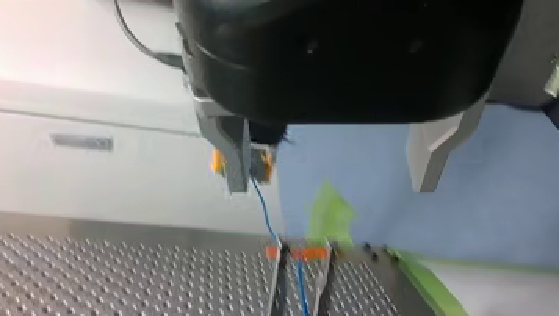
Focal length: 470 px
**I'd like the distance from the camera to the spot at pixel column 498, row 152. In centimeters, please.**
Approximately 101.3 centimeters.

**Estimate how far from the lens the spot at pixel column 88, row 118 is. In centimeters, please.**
About 104.1 centimeters from the camera.

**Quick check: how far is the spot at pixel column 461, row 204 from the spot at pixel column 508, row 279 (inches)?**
About 10.5 inches, straight-line.

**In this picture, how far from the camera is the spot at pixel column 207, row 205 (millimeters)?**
It's about 1109 millimeters away.

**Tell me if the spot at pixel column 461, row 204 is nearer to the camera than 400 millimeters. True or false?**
false

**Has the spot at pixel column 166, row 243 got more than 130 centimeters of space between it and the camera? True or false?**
false

